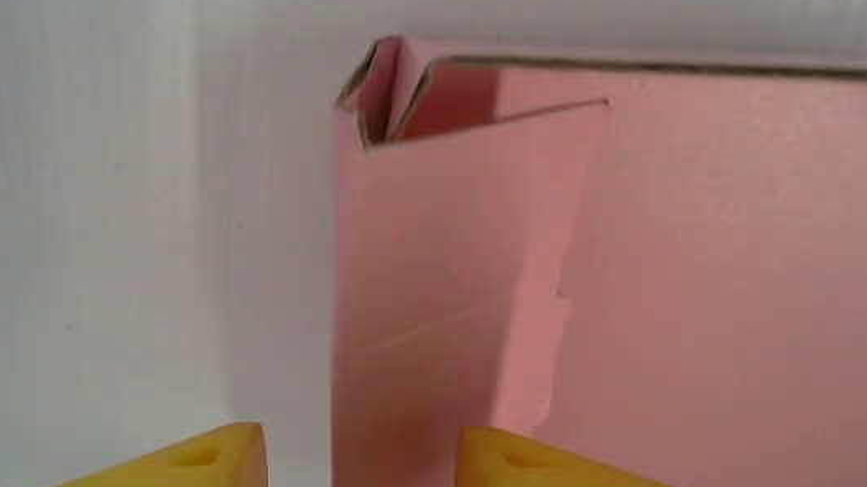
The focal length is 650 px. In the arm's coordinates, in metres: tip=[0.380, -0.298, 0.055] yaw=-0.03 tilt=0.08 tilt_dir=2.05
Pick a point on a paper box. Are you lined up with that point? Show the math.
Paper box: at (711, 298)
Spot straight below the gripper: (373, 454)
Offset right in the picture: about 0.064 m
Offset up in the picture: about 0.004 m
Picture right, in the arm's axes = (cos(yaw), sin(yaw)) = (cos(-0.03), sin(-0.03)) = (1.000, -0.030)
Picture up, in the arm's axes = (-sin(yaw), cos(yaw)) = (0.030, 1.000)
Move = offset right * picture right + offset up * picture up = 0.064 * (1.000, -0.030) + 0.004 * (0.030, 1.000) = (0.064, 0.002) m
New position = tip + move = (0.380, -0.298) + (0.064, 0.002) = (0.444, -0.296) m
Distance to move = sqrt(0.064^2 + 0.002^2) = 0.064 m
Lined up (within 0.02 m)? 0.064 >= 0.02, so no
